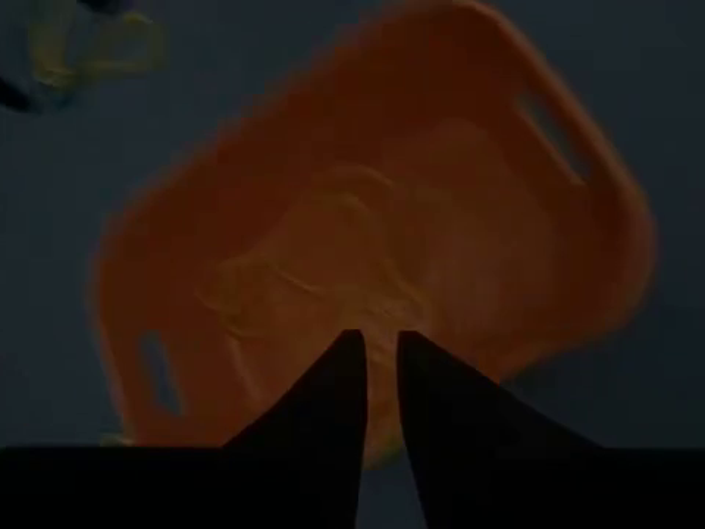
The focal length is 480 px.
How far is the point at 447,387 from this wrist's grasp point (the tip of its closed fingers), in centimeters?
3.5

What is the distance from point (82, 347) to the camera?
9.45 inches

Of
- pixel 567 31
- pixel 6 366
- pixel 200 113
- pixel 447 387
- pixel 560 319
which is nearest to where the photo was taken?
pixel 447 387

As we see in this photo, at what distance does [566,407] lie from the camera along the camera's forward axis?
0.16 metres

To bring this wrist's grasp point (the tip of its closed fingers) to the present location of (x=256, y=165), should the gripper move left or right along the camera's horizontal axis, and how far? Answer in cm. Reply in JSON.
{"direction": "left", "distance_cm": 4.3}

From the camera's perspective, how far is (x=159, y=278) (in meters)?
0.18

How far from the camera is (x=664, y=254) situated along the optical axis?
15.6 centimetres

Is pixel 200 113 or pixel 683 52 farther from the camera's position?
pixel 200 113

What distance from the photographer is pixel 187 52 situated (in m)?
0.24

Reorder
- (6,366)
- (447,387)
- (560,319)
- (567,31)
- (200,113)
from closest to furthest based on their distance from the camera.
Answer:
1. (447,387)
2. (560,319)
3. (567,31)
4. (200,113)
5. (6,366)

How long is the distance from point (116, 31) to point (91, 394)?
0.660 feet

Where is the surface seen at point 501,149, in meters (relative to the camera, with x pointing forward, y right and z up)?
(0.170, 0.053, 0.041)

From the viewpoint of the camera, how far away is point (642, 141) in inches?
6.44

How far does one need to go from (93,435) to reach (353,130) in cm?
19.3

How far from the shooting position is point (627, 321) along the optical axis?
15.6cm

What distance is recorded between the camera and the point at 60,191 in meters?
0.26

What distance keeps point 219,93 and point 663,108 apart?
0.19 m

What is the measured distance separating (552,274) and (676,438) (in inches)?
2.41

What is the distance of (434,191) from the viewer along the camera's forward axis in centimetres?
17.8

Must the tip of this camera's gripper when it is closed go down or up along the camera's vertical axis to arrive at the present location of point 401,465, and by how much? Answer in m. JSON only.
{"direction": "down", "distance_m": 0.055}

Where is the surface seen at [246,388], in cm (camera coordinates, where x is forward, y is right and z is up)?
(19.5, -4.4, -5.1)

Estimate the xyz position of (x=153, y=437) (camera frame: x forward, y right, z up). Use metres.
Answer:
(0.163, -0.070, -0.060)

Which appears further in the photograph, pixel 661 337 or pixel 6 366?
pixel 6 366

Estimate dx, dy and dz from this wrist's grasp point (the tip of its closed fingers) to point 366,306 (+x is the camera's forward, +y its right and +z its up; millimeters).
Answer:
(73, -2, 3)

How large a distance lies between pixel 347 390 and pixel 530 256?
110mm

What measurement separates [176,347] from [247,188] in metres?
0.07

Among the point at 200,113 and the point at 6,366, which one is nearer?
the point at 200,113
